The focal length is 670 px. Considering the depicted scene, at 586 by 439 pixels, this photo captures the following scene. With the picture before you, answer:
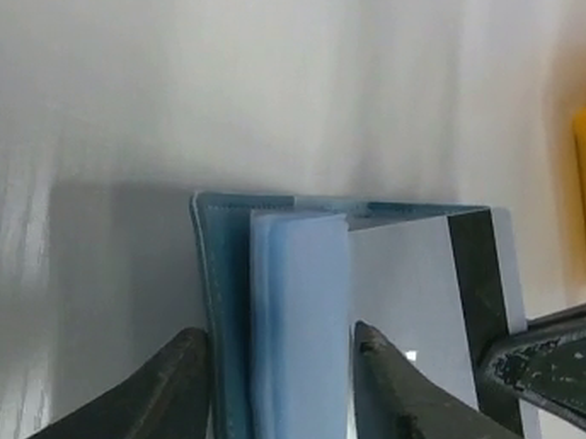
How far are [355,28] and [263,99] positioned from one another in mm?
49

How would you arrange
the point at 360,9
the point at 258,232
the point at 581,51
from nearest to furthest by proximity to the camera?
the point at 258,232
the point at 360,9
the point at 581,51

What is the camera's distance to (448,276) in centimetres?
20.4

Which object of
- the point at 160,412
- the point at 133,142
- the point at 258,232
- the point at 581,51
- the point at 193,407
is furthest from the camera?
the point at 581,51

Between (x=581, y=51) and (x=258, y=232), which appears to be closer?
(x=258, y=232)

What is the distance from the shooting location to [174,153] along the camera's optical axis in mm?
177

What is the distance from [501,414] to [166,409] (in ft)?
0.47

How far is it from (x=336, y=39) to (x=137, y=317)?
111mm

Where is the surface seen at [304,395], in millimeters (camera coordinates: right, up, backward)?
(3, -43, -160)

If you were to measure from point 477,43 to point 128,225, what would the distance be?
17.8 cm

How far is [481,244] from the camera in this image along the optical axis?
0.665ft

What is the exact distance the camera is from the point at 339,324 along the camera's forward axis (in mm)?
179

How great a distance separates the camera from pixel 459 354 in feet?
0.67

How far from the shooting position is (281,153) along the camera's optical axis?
20.4cm

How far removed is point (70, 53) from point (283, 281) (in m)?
0.07

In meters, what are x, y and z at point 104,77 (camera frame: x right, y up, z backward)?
(-0.046, 0.034, -0.161)

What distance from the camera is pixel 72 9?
0.509 ft

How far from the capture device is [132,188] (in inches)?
6.60

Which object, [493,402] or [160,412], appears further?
[493,402]

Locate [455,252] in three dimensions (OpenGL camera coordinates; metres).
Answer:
(0.049, -0.010, -0.204)

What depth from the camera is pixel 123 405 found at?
0.09 m

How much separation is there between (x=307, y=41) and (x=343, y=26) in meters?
0.02
